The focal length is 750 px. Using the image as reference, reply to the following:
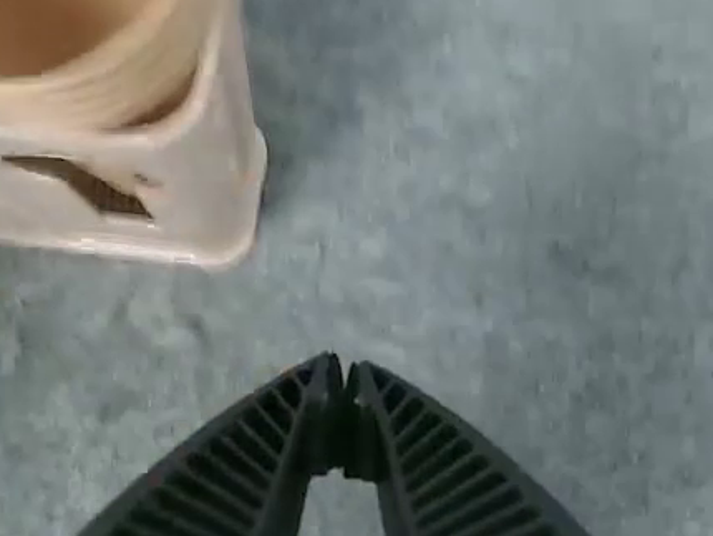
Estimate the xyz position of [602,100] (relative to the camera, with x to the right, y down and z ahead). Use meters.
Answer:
(0.123, -0.084, 0.368)

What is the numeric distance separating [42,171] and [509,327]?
0.668 feet

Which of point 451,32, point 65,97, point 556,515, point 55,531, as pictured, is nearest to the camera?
point 556,515

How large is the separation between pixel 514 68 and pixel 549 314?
12.5 centimetres

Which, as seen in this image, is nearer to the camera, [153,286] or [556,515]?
[556,515]

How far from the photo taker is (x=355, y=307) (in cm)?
33.6

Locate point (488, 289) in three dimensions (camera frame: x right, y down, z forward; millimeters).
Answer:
(61, 10, 341)

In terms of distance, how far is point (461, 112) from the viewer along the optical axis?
362mm

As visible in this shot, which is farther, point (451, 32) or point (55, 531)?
point (451, 32)

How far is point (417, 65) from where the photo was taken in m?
0.367

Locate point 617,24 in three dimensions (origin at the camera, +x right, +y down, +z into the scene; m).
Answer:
(0.135, -0.126, 0.379)

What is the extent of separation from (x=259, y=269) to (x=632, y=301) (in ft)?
0.568

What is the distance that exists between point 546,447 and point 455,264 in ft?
0.297

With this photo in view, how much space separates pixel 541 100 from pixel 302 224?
0.134 meters

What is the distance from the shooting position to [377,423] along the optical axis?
0.115 meters

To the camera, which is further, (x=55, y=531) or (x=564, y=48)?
(x=564, y=48)

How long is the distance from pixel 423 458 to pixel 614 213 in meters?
0.277

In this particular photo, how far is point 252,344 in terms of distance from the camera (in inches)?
13.00

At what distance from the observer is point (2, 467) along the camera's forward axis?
31.4 centimetres

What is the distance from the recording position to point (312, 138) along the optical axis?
13.96 inches

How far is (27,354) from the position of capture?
32.5cm

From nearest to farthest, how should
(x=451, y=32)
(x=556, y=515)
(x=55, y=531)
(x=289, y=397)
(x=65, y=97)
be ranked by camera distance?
(x=556, y=515) < (x=289, y=397) < (x=65, y=97) < (x=55, y=531) < (x=451, y=32)

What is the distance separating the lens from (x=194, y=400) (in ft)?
1.061
